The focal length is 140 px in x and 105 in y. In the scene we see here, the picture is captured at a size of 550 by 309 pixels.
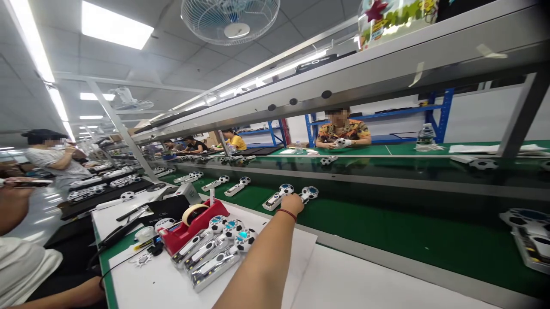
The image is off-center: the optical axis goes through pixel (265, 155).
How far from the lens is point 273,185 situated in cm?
78.4

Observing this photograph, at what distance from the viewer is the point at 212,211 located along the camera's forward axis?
47.3cm

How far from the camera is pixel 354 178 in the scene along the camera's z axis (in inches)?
26.85

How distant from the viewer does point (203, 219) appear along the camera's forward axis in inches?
17.52

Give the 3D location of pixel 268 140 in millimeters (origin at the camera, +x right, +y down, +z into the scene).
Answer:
(109, -753, 5252)

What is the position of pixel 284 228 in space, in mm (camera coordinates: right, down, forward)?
(41, 211, 293)

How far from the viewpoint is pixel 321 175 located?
2.461 ft

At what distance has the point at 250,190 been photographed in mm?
744

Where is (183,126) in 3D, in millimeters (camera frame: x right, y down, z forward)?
(-335, -156, 549)

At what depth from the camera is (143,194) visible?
3.045 ft

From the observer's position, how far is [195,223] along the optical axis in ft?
1.41

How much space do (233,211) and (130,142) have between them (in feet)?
3.96

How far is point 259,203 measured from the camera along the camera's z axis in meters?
0.59
